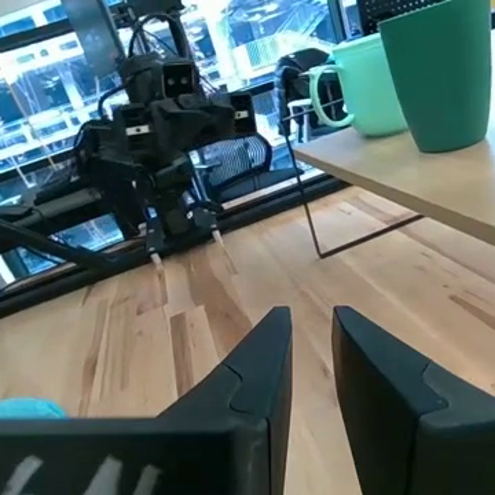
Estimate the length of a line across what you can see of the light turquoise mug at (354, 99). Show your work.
Actual size ≈ 9.1 cm
Endpoints: (339, 45), (365, 135)
Size in pixels = √((365 - 339)² + (135 - 45)²) = 94 px
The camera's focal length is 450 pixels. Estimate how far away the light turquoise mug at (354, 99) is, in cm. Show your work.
Depth = focal length · actual size / size in pixels = 450 · 9.1 / 94 = 43.6 cm
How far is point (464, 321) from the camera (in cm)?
39.0
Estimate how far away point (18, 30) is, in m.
3.310
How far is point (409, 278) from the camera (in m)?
0.479
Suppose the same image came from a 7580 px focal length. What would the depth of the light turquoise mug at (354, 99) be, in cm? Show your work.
Depth = focal length · actual size / size in pixels = 7580 · 9.1 / 94 = 733.8 cm
